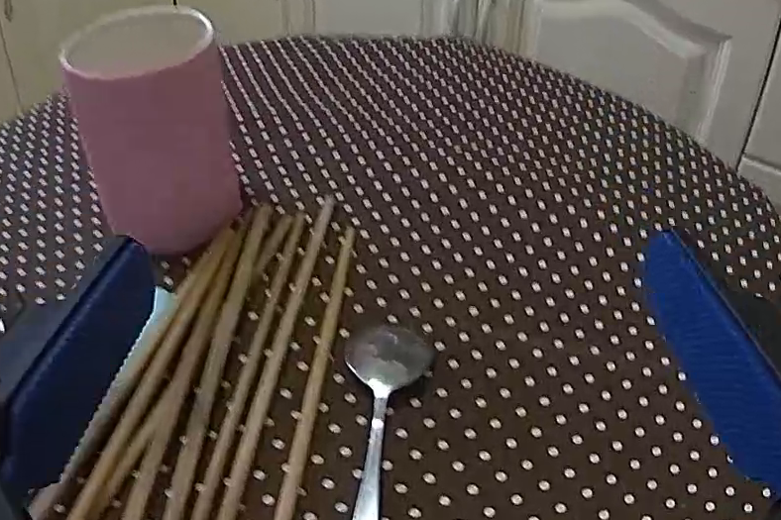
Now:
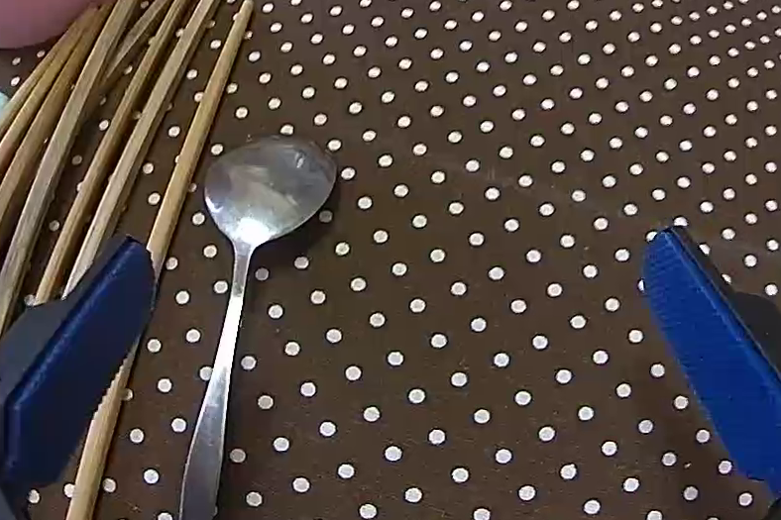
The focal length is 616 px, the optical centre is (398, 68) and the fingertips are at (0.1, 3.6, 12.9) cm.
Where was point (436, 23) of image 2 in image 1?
[488, 242]
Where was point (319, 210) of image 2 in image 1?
[424, 370]
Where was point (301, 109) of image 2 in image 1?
[401, 305]
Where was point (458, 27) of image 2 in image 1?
[503, 244]
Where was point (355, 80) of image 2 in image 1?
[436, 284]
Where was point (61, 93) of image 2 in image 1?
[219, 293]
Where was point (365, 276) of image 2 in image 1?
[459, 408]
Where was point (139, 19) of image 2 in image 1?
[268, 240]
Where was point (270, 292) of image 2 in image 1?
[396, 422]
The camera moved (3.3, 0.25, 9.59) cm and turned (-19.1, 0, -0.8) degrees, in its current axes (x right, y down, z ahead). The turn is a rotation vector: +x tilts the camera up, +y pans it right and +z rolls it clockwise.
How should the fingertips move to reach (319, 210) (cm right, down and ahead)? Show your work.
In image 1: (424, 370)
Lens distortion: large, but it mostly cancels out here
With the camera's turn undone = (424, 370) rotated by (19.1, 0, 0.8) degrees = (419, 144)
Shift in x = 419 - 319 = 100 px
Pixels from centre = 419 - 398 = 21 px
Depth = (focal length * move right - pixels from centre * move ahead) / shift = (616 * 3.3 - 21 * 9.59) / 100 = (2032.8 - 201.39) / 100 = 1831.41 / 100 = 18.3 cm
Right of the camera = (x - centre x) * depth / focal length = (319 - 398) * 18.3 / 616 = -2.3 cm
Down from the camera = (y - centre y) * depth / focal length = (210 - 68) * 18.3 / 616 = 4.2 cm
Offset = (right, down, depth) - fingertips = (-2.3, 4.2, 18.3) - (0.1, 3.6, 12.9) = (-2.4, 0.6, 5.4) cm
Would the fingertips close on that exact spot? no
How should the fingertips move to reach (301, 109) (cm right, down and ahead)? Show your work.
In image 1: (401, 305)
Lens distortion: small
With the camera's turn undone = (401, 305) rotated by (19.1, 0, 0.8) degrees = (399, 89)
Shift in x = 399 - 301 = 98 px
Pixels from centre = 399 - 398 = 1 px
Depth = (focal length * move right - pixels from centre * move ahead) / shift = (616 * 3.3 - 1 * 9.59) / 98 = (2032.8 - 9.59) / 98 = 2023.21 / 98 = 20.6 cm
Right of the camera = (x - centre x) * depth / focal length = (301 - 398) * 20.6 / 616 = -3.2 cm
Down from the camera = (y - centre y) * depth / focal length = (109 - 68) * 20.6 / 616 = 1.4 cm
Offset = (right, down, depth) - fingertips = (-3.2, 1.4, 20.6) - (0.1, 3.6, 12.9) = (-3.3, -2.2, 7.7) cm
Would the fingertips close on that exact spot? no
